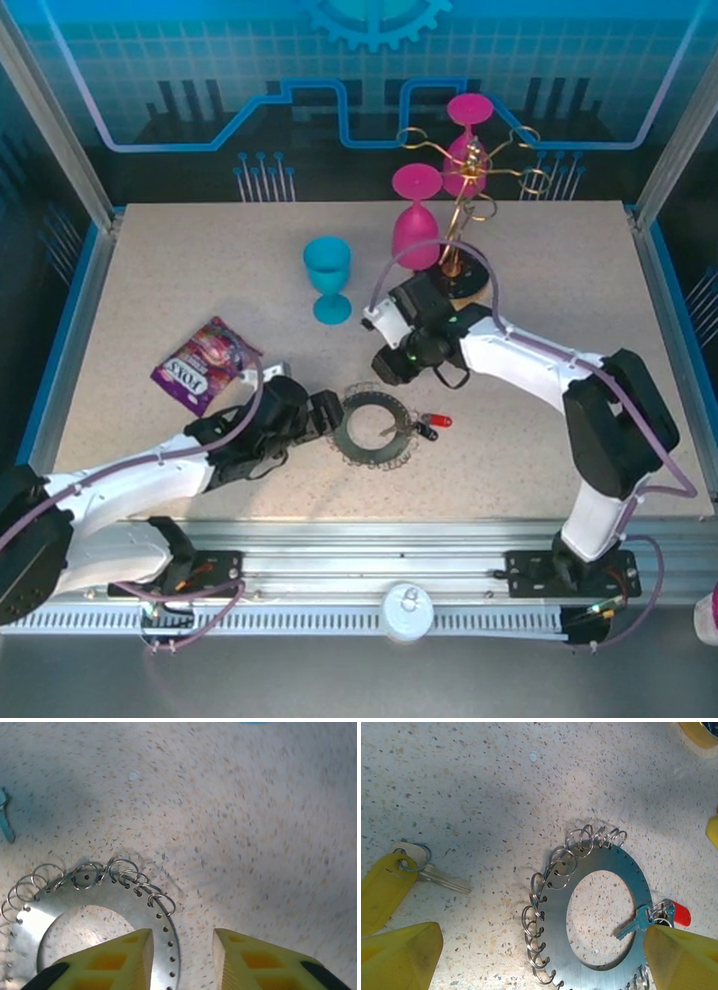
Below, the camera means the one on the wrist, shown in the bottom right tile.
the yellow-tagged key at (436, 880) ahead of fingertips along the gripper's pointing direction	4.5 centimeters
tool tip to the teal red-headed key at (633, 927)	15.1 centimeters
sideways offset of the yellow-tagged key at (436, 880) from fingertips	6.6 centimeters to the left
